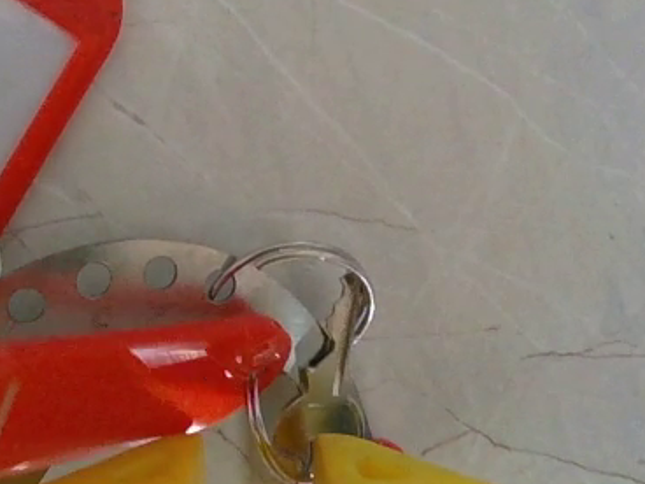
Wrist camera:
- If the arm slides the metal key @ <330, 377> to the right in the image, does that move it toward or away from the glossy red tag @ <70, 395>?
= away from
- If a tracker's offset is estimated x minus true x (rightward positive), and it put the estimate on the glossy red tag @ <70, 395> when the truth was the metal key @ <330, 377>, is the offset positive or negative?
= negative
